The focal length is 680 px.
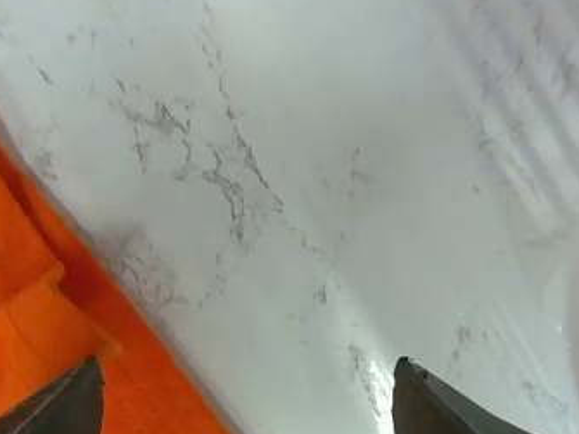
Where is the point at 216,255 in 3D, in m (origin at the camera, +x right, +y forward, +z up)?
(-0.021, 0.189, -0.011)

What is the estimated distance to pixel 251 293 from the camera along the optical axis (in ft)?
0.621

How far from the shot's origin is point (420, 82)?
196 mm

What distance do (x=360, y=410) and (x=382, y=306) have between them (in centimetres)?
3.0

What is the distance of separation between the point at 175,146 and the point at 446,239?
0.265ft

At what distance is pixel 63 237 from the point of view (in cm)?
18.2

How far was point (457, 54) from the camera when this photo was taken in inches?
7.78

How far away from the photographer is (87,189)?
0.189 meters

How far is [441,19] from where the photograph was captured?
19.8cm

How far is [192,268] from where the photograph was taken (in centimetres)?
18.9

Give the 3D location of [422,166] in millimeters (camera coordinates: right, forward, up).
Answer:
(37, 195, 14)

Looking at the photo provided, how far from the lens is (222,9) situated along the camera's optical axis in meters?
0.195

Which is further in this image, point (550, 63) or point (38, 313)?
point (550, 63)

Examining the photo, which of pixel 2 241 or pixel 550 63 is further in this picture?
pixel 550 63

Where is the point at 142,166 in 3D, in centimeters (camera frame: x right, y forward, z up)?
(-4.1, 19.0, 1.4)

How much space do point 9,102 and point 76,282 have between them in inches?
2.14

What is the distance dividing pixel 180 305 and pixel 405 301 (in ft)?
0.208

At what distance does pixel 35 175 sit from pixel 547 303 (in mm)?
149

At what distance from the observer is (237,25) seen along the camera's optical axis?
0.194 metres

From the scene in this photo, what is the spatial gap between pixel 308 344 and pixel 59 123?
0.094m
